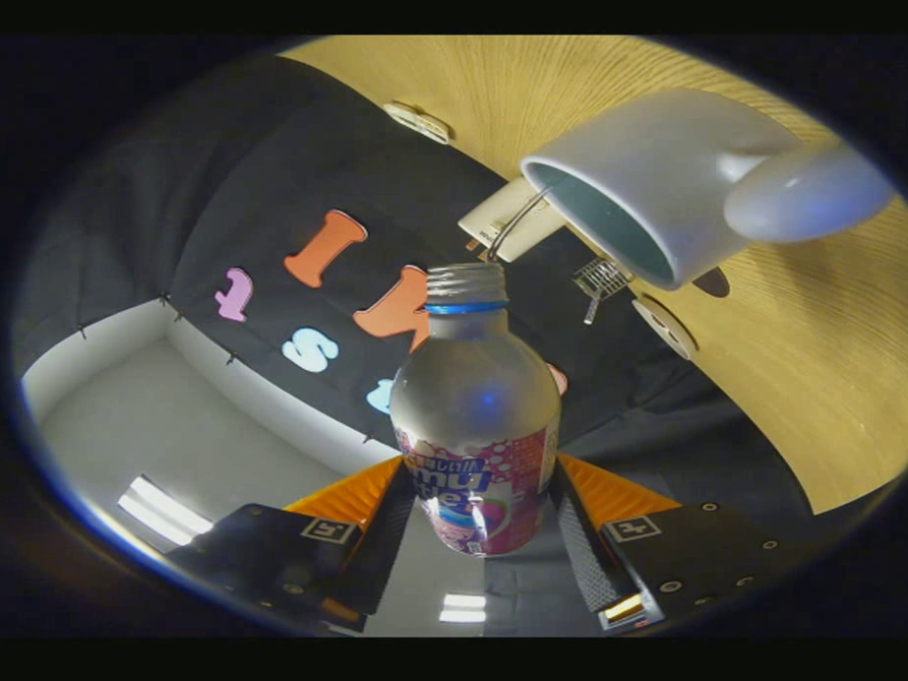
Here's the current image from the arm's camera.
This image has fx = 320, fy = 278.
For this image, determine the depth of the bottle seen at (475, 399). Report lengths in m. 0.099 meters
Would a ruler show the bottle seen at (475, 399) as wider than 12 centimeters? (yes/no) No
